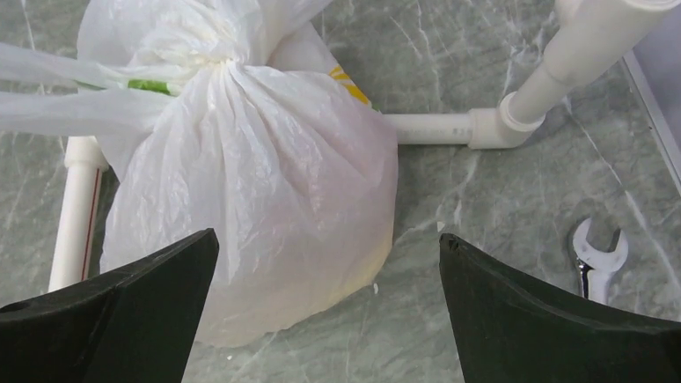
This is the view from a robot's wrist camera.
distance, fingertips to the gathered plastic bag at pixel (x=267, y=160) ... 6.4 cm.
